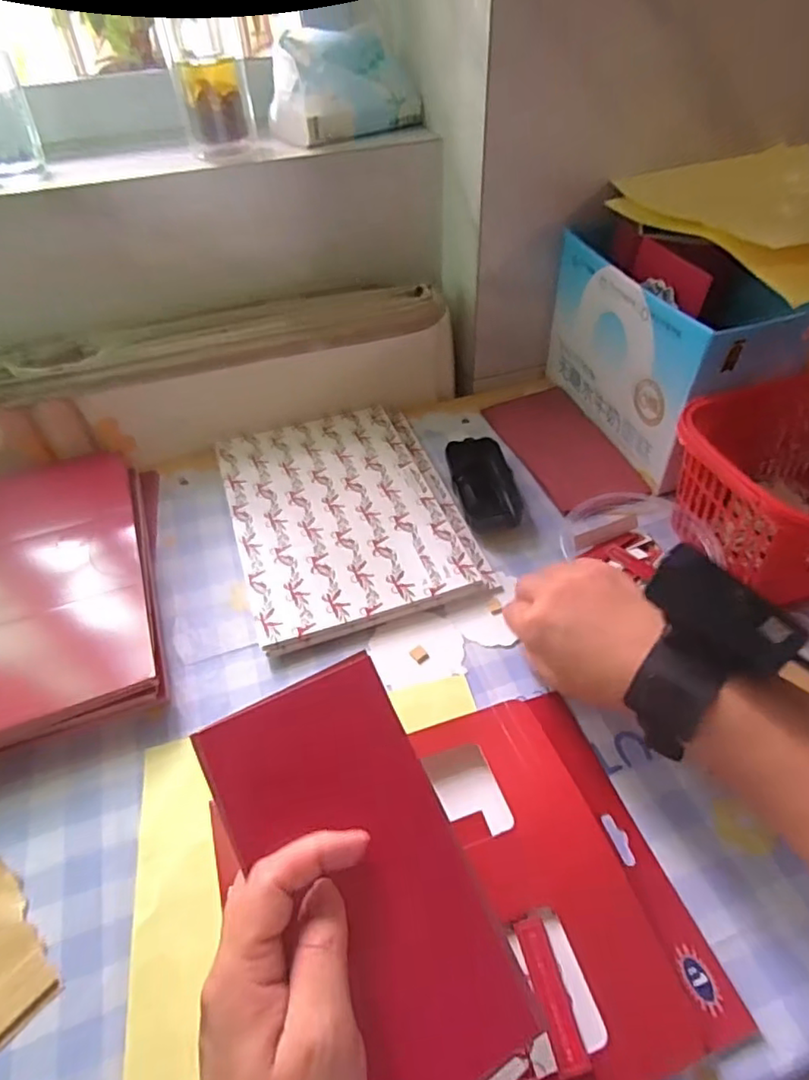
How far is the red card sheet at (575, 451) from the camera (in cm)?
60.4
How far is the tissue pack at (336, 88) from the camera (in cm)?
57.8
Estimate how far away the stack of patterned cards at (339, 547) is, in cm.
53.9
